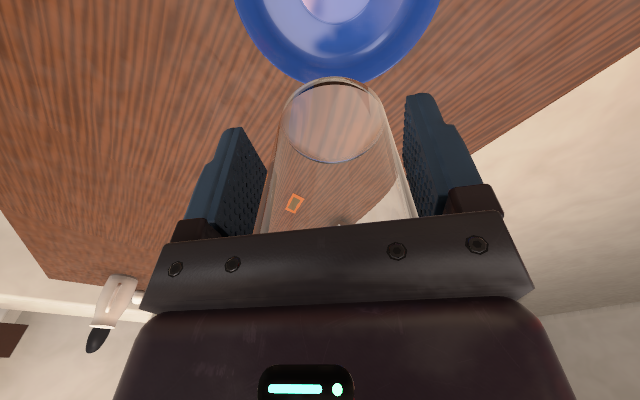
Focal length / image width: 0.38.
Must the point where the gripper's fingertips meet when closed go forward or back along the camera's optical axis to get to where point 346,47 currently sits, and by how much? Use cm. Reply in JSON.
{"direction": "forward", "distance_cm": 23.3}

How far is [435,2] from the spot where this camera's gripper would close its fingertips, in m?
0.278

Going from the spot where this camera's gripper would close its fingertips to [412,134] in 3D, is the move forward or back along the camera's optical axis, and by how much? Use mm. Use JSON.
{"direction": "back", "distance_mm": 25}

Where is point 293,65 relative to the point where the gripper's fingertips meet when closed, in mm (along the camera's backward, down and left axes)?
(-229, -159, 40)

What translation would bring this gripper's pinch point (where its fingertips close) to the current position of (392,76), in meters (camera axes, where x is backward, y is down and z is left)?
(-0.283, -0.169, -0.112)

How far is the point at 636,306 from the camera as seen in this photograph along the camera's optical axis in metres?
4.405

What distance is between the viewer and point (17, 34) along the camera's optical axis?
14.47 inches

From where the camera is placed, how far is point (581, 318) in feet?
16.117

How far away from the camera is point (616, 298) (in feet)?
13.969

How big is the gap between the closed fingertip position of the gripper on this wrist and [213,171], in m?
0.055

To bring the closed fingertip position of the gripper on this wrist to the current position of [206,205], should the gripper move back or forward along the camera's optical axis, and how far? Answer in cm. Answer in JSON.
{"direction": "back", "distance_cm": 3.5}

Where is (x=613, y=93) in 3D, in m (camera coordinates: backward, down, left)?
(-1.281, -0.531, -1.462)

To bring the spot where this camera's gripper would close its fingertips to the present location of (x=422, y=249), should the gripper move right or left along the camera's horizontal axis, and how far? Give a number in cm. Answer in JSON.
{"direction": "right", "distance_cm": 2.1}

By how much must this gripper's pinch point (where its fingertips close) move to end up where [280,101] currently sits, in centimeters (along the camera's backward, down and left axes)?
(-32.2, -14.4, 7.3)

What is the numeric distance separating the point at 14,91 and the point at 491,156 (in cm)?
202.0

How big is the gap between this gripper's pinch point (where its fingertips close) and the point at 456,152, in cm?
6.2

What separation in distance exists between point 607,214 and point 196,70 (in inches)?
125.79

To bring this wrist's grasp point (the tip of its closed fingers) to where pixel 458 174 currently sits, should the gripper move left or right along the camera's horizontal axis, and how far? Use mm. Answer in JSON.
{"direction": "right", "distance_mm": 38}

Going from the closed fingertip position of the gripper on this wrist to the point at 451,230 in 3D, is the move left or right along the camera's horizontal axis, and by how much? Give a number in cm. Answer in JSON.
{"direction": "right", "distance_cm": 2.8}

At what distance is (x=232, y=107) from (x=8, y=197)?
2.455 feet
